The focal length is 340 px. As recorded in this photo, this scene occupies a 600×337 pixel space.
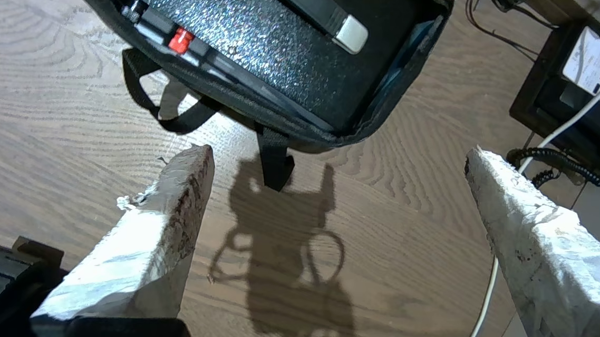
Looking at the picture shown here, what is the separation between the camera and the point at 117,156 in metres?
0.447

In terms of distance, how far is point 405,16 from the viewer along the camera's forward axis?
339 millimetres

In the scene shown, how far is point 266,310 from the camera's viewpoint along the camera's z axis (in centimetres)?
51.0

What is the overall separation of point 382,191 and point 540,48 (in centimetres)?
34.6

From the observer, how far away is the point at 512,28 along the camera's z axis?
52.2cm

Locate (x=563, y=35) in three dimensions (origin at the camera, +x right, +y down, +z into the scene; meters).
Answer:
(0.402, -0.204, 0.506)

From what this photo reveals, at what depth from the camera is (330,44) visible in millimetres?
328

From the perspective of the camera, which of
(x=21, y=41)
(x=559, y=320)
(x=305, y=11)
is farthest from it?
(x=21, y=41)

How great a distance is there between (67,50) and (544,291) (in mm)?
513

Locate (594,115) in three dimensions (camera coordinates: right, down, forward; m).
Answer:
(0.430, -0.078, 0.478)

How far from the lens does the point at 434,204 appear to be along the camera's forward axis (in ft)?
1.763

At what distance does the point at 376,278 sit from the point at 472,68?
364 mm

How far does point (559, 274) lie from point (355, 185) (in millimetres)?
439

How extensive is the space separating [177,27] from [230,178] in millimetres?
219

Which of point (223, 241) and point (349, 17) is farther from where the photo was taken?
point (223, 241)

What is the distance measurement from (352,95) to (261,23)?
108 millimetres

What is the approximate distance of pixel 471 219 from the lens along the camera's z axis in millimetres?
553

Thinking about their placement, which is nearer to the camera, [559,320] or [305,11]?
[559,320]

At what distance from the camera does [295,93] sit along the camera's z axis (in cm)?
32.7

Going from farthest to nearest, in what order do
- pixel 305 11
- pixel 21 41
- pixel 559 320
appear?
pixel 21 41 → pixel 305 11 → pixel 559 320

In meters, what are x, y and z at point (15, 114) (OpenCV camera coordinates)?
(-0.340, -0.065, 0.423)

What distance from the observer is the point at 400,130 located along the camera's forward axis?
51.2cm

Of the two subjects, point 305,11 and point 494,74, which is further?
point 494,74
